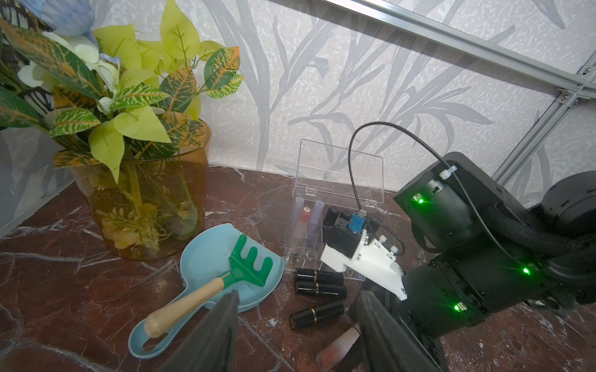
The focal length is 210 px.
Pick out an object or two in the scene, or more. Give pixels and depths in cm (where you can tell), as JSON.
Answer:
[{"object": "blue scoop", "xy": [206, 258], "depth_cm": 32.9}, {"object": "organizer", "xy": [339, 174]}, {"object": "lipsticks", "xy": [321, 279], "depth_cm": 33.1}]

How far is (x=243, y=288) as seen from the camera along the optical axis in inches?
12.04

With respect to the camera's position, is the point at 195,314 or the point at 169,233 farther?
the point at 169,233

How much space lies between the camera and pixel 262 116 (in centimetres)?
53.7

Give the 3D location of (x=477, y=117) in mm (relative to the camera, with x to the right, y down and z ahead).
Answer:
(537, -188, 618)

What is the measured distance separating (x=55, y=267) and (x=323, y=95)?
22.03 inches

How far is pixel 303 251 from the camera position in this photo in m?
0.38

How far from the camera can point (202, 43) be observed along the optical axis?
0.30m

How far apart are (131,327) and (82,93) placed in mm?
239

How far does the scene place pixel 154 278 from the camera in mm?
290

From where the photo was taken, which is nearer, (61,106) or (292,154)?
(61,106)

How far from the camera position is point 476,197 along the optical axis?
6.72 inches

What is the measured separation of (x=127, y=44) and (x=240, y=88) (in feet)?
0.88

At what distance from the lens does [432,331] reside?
0.642ft

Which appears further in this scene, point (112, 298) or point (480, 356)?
point (480, 356)

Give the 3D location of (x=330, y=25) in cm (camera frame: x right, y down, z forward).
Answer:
(7.4, -32.6, 45.4)

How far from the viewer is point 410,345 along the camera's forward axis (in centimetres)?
6.3

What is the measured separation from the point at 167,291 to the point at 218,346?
26.5 centimetres
